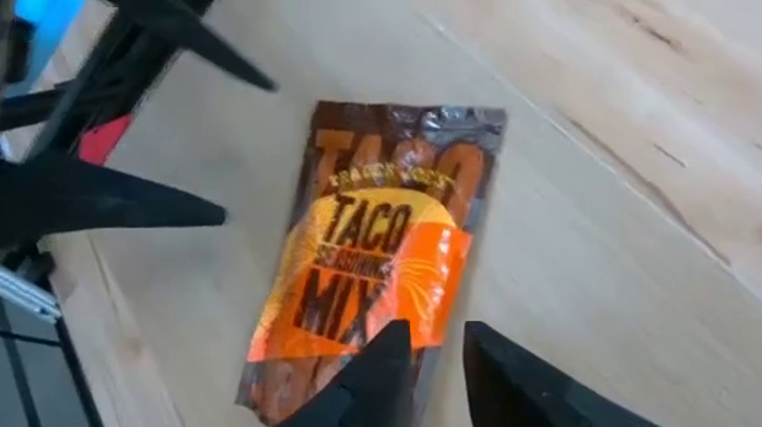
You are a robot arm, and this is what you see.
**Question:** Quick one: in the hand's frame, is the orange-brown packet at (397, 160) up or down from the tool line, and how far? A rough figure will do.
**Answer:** Up 1 in

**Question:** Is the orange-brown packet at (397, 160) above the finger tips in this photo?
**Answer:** Yes

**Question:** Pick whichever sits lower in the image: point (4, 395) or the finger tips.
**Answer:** Point (4, 395)

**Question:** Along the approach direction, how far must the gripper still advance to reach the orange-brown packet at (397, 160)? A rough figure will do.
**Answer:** 3 in

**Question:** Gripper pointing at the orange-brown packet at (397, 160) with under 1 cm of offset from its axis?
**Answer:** No

